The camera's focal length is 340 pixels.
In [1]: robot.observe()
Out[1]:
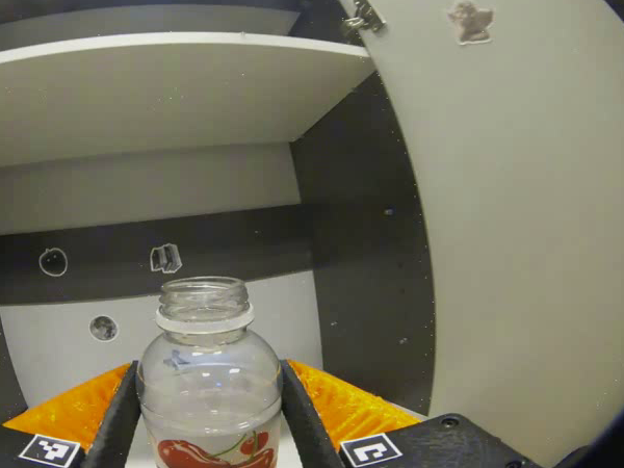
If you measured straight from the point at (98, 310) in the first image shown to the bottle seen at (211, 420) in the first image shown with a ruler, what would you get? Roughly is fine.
~359 mm
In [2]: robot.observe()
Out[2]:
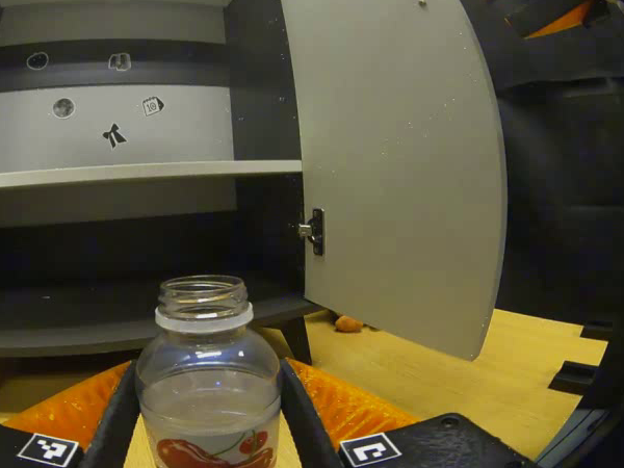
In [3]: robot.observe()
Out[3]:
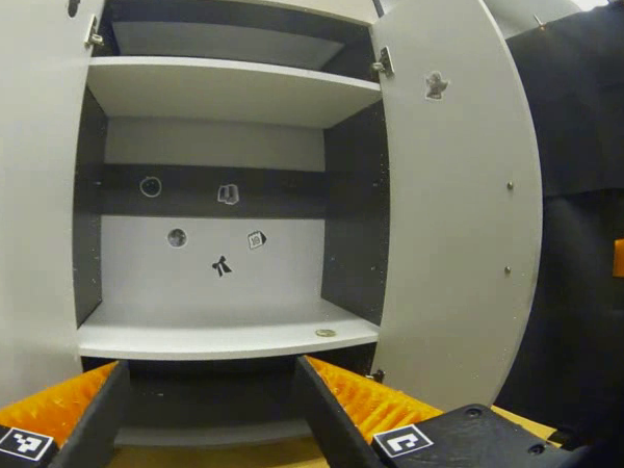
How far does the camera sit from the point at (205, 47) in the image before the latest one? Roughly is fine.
~542 mm
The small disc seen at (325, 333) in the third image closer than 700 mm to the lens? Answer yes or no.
yes
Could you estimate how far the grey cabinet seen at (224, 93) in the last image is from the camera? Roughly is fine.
~481 mm
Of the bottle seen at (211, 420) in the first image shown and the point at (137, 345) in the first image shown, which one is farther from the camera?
the point at (137, 345) in the first image shown
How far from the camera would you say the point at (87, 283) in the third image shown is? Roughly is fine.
~451 mm
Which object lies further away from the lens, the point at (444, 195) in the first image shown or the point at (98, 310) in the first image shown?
the point at (98, 310) in the first image shown
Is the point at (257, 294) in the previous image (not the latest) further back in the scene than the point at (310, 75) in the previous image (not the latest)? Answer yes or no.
yes
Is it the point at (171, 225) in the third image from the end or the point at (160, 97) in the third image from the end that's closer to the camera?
the point at (160, 97) in the third image from the end
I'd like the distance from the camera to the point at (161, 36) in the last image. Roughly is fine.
~472 mm
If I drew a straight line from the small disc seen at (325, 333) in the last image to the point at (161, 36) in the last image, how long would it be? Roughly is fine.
~661 mm
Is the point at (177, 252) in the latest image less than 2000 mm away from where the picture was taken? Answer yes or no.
yes
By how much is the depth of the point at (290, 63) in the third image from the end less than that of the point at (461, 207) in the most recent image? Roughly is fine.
98 mm
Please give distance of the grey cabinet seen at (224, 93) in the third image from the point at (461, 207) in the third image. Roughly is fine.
~403 mm
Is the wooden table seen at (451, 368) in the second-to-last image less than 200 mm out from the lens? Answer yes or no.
no
